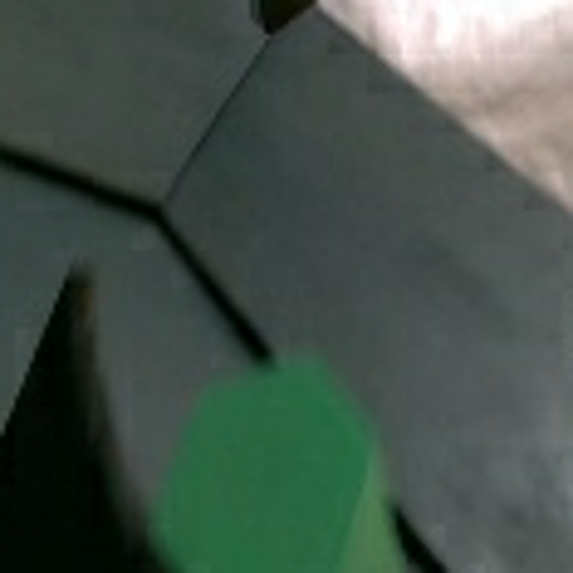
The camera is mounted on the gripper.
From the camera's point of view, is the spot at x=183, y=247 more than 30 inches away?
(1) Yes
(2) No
(2)
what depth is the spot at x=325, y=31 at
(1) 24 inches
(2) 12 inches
(1)
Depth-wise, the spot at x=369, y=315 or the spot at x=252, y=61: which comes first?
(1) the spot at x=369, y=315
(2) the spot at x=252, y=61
(1)
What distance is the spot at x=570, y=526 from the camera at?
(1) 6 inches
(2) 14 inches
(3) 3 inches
(2)
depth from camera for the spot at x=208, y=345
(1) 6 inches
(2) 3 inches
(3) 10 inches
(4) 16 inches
(4)
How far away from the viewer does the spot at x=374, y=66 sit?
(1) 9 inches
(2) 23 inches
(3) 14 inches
(2)
